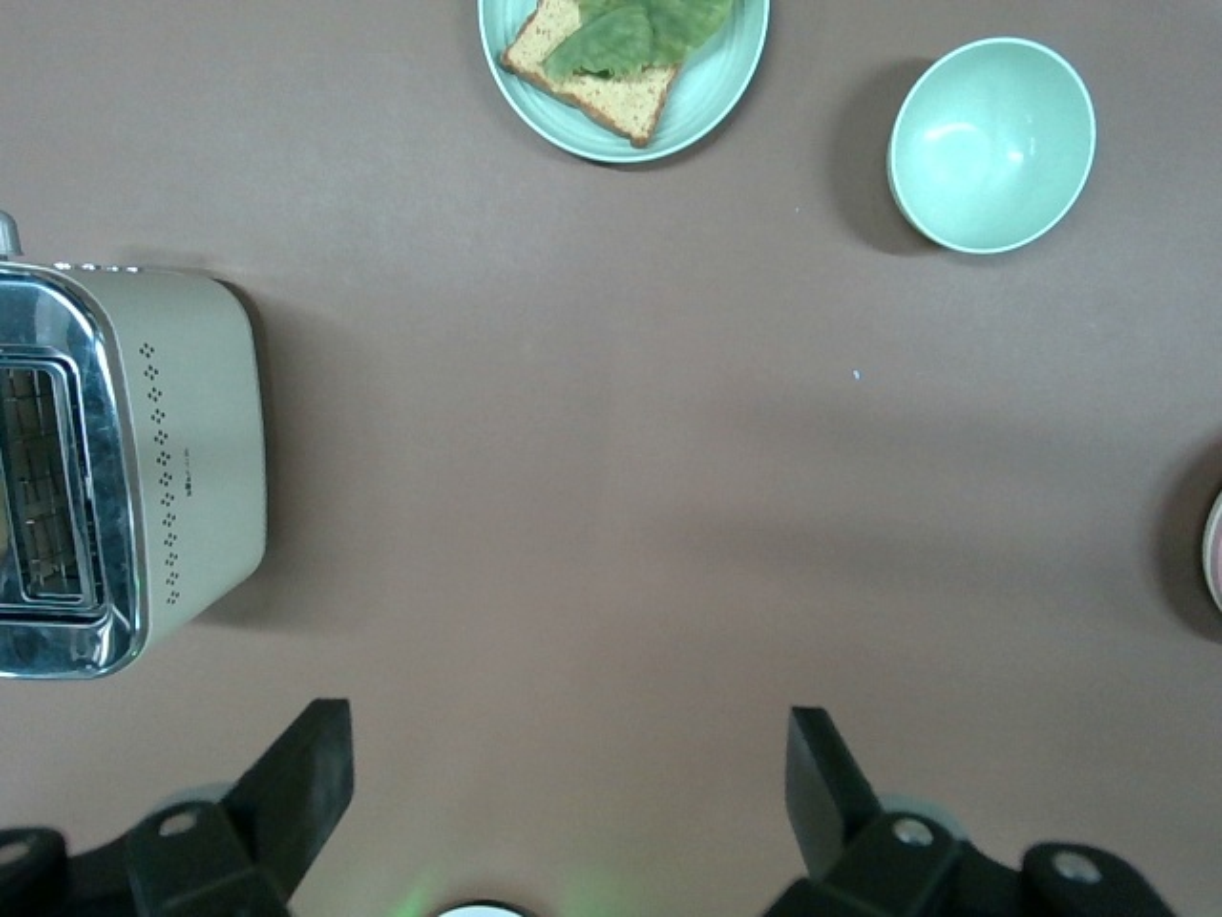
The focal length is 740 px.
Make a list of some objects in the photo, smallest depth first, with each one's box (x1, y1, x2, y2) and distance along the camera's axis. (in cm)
white toaster: [0, 258, 267, 678], 42.7 cm
green lettuce leaf: [544, 2, 653, 82], 48.9 cm
bread slice: [500, 0, 680, 149], 51.2 cm
light green plate: [479, 0, 769, 162], 52.2 cm
mint green bowl: [888, 38, 1096, 254], 52.2 cm

